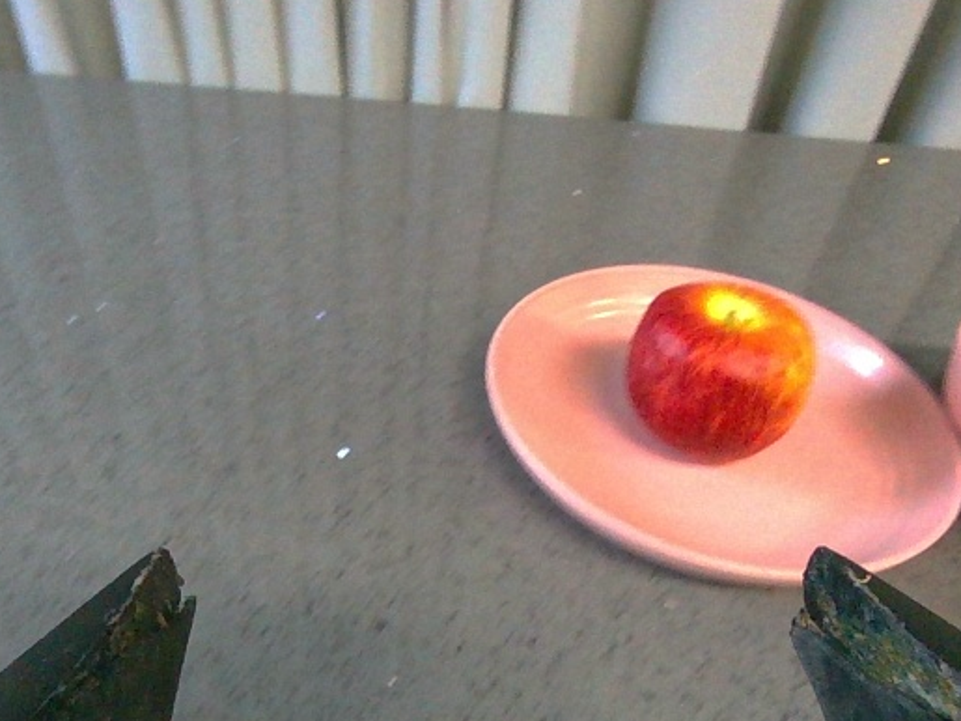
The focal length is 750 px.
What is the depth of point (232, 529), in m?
0.285
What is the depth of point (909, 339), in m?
0.407
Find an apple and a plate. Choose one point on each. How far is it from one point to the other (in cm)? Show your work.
Apple: at (721, 353), depth ≈ 27.4 cm
Plate: at (866, 477), depth ≈ 31.1 cm
Gap in the image plane ≈ 9.2 cm
Depth gap = 31.1 - 27.4 = 3.7 cm
Distance = sqrt(gap in the image plane^2 + depth gap^2) = sqrt(9.2^2 + 3.7^2) = 9.9 cm
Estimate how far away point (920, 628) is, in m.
0.080
